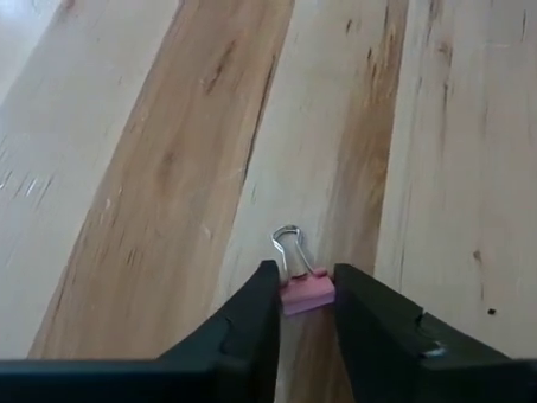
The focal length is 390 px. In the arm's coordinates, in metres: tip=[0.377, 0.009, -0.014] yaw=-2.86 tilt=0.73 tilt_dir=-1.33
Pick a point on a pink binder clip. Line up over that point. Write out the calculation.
Pink binder clip: pixel (306, 290)
Spot straight below the gripper: (314, 283)
Offset right in the picture ≈ -0.003 m
Offset up in the picture ≈ -0.003 m
Picture right, in the arm's axes = (cos(yaw), sin(yaw)) = (cos(-2.86), sin(-2.86)) = (-0.961, -0.278)
Picture up, in the arm's axes = (-sin(yaw), cos(yaw)) = (0.278, -0.961)
Move = offset right × picture right + offset up × picture up = -0.003 × (-0.961, -0.278) + (-0.003) × (0.278, -0.961) = (0.002, 0.004) m
Goal = tip + move = (0.377, 0.009) + (0.002, 0.004) = (0.379, 0.013) m
Distance to move = √(0.002² + 0.004²) = 0.004 m
Lined up already (within 0.02 m)? 0.004 < 0.02, so yes
